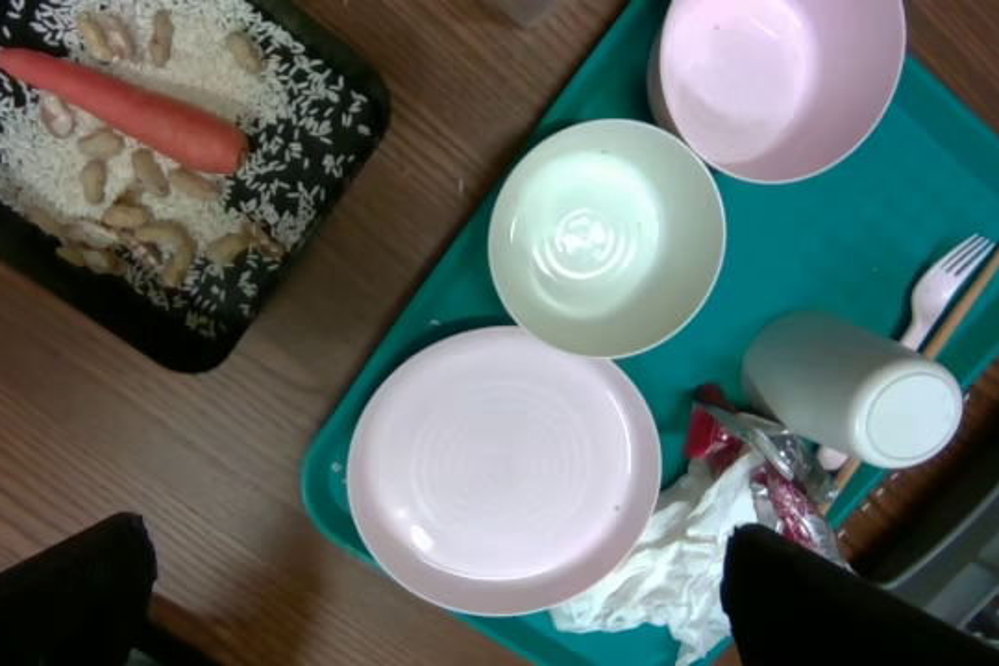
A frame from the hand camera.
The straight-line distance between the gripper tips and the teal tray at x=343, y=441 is 11 inches.
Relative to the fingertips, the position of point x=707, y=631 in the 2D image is lower.
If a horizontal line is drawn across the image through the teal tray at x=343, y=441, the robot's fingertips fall below it.
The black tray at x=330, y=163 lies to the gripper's left.
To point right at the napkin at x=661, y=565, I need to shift 5 inches to the right and 9 inches down.
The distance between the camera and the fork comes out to 14 inches.
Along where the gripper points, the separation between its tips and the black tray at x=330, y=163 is 11 inches.
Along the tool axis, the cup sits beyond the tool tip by 7 inches.
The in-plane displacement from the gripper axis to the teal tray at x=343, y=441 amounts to 2 inches to the left and 6 inches down.
